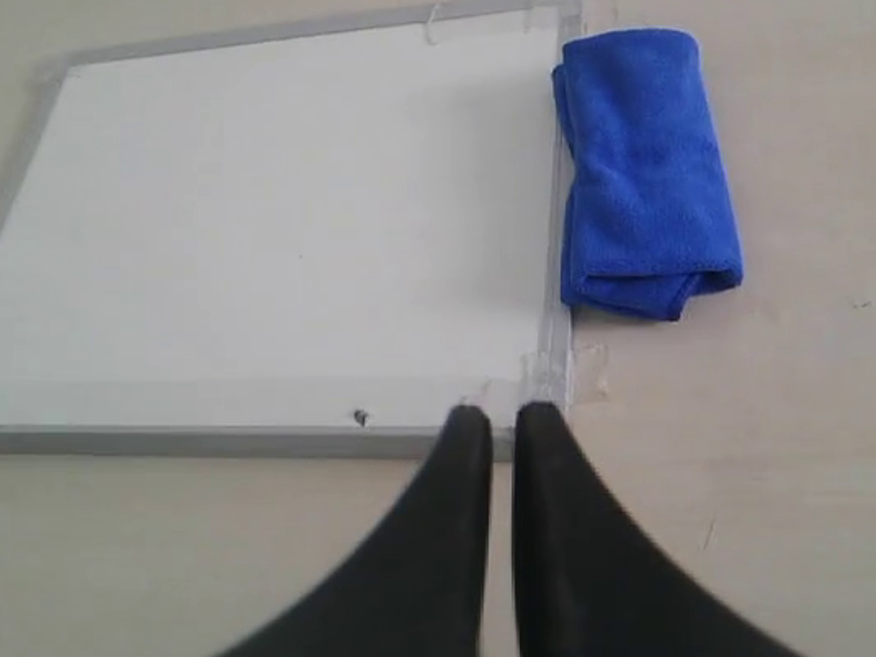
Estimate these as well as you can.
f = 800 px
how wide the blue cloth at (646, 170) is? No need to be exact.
79 millimetres.
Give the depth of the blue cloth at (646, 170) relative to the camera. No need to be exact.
415 millimetres.
